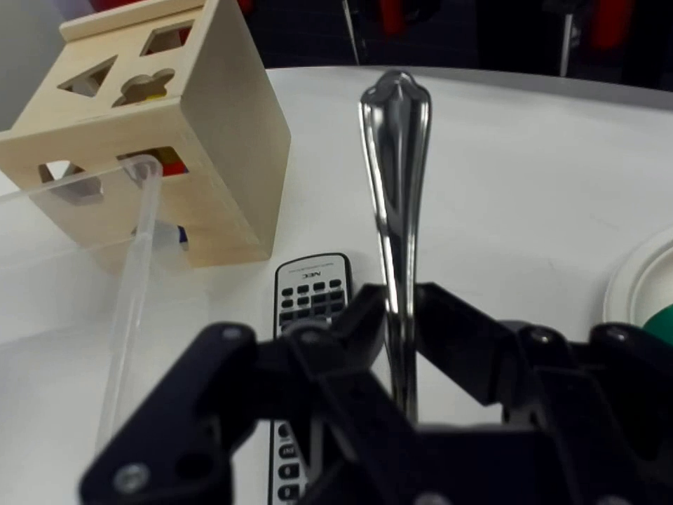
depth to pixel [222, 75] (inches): 12.6
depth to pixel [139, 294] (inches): 9.2
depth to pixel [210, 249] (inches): 14.2
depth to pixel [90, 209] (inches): 12.4
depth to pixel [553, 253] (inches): 12.5
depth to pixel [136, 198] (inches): 12.2
